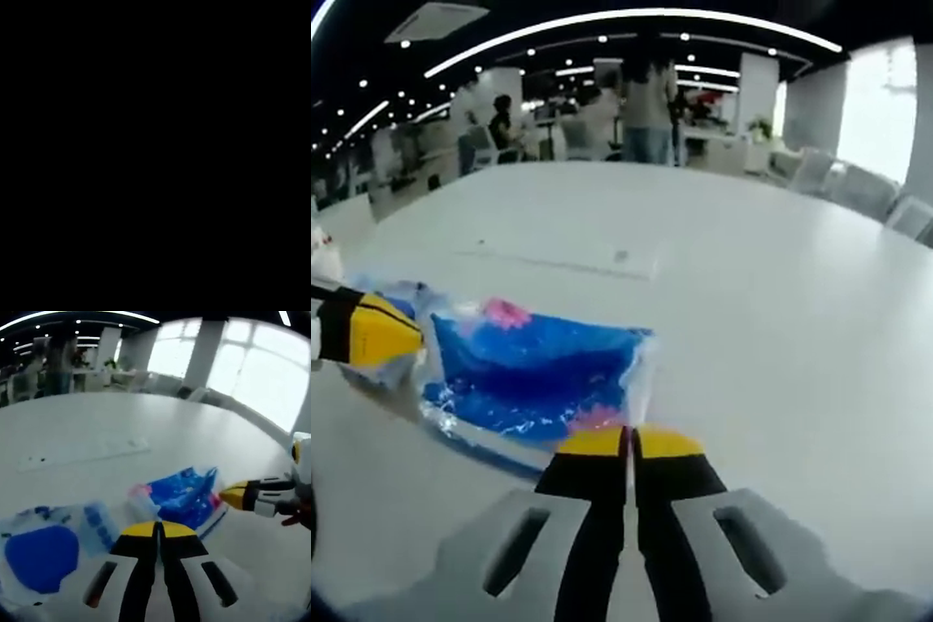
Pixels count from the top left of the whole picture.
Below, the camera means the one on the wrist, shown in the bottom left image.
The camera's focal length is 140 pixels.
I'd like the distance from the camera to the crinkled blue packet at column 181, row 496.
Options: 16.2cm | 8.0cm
16.2cm
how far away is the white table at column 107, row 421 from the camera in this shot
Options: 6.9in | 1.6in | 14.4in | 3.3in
14.4in
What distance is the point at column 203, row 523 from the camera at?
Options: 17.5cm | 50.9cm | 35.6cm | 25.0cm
17.5cm
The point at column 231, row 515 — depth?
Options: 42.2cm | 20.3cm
20.3cm
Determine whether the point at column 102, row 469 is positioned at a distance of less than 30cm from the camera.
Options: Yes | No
Yes
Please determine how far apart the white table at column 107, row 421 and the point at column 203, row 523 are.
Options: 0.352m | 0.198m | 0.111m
0.352m
